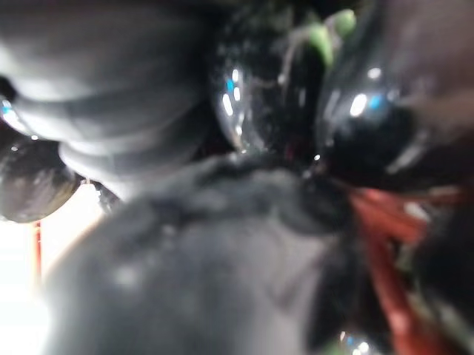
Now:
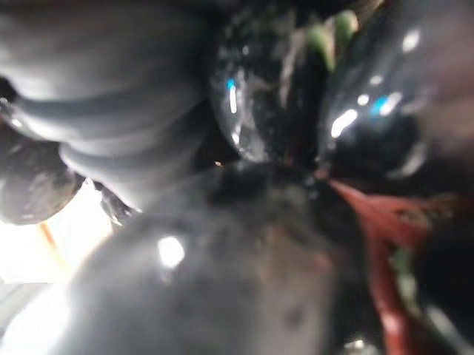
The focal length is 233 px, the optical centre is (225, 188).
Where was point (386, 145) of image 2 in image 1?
on the gripper
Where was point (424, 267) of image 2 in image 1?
on the gripper
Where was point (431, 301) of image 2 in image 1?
on the gripper
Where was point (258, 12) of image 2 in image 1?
on the gripper
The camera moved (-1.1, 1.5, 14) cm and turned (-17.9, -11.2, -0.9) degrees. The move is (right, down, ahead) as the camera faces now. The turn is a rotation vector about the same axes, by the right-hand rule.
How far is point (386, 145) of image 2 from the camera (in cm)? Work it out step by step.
Same point in image 1: it moves with the camera, so can't triangulate
Depth ≈ 5.7 cm
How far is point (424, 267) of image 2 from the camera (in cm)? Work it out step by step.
Same point in image 1: it moves with the camera, so can't triangulate
Depth ≈ 5.4 cm
